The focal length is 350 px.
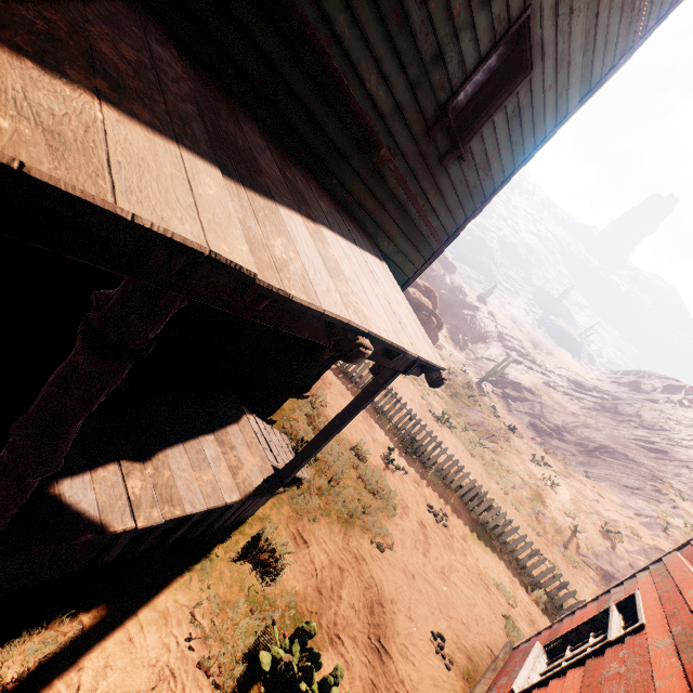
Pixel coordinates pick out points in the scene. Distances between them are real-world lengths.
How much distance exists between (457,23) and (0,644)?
6783 mm

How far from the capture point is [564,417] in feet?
135

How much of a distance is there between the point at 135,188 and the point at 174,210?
13 cm

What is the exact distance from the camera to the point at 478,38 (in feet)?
12.4

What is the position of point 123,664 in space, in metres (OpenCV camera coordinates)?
(-1.97, 2.81, 3.06)

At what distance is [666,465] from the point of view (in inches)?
1300

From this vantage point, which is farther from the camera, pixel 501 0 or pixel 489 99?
pixel 489 99

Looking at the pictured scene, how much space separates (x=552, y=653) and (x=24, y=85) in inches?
271

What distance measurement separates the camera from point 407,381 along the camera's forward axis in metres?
18.9

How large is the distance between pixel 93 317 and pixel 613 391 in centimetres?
6601

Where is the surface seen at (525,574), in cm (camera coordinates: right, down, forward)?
(535, 680, 1034)

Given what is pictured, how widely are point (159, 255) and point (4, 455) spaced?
5.73 feet

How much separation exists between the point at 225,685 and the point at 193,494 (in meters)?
1.85

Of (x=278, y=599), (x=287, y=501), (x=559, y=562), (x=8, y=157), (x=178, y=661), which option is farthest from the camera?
(x=559, y=562)

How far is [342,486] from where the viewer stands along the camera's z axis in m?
7.50

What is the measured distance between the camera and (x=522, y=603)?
29.2 feet

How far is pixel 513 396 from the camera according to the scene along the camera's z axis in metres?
43.0

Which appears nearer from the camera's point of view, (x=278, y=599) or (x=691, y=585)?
(x=691, y=585)

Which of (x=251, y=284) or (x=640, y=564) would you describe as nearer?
(x=251, y=284)

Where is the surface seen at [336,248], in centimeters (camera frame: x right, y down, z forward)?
(-8, -79, 280)

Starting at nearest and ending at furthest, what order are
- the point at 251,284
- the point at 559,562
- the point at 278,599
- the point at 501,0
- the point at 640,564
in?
1. the point at 251,284
2. the point at 501,0
3. the point at 278,599
4. the point at 559,562
5. the point at 640,564

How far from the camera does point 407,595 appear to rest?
6391 mm

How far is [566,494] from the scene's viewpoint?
60.3ft
